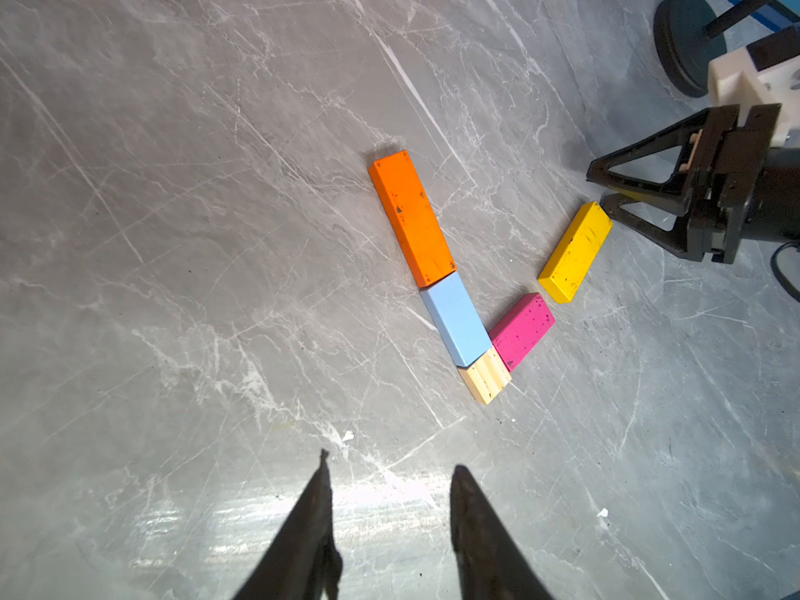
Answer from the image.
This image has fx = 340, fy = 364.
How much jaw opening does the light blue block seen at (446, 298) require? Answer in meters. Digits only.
0.031
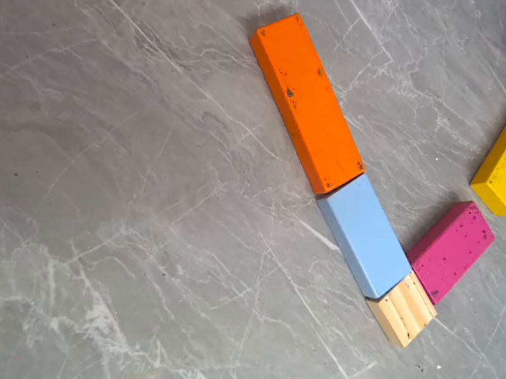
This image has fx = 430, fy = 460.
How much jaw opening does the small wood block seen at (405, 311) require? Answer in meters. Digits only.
0.033
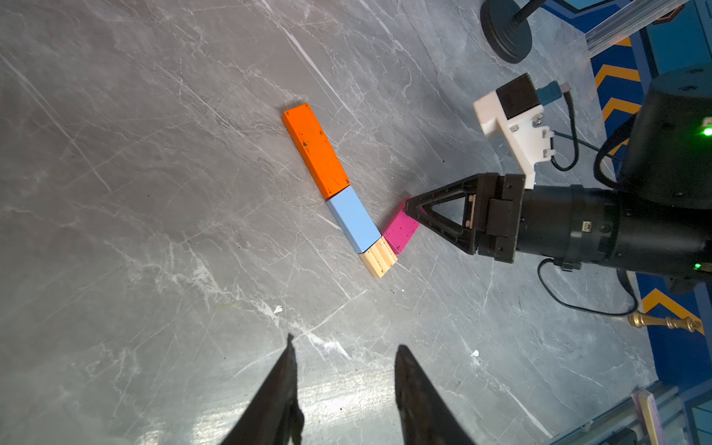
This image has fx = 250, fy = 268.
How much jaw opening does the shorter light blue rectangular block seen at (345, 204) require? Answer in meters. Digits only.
0.031
